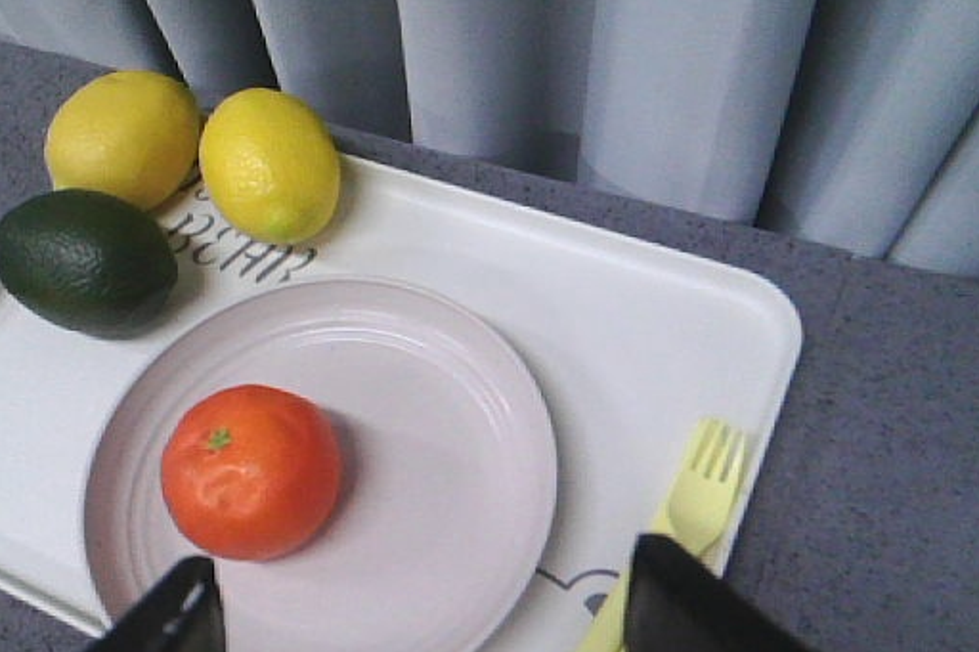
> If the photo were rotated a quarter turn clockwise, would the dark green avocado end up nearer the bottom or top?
top
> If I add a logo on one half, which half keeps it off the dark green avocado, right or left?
right
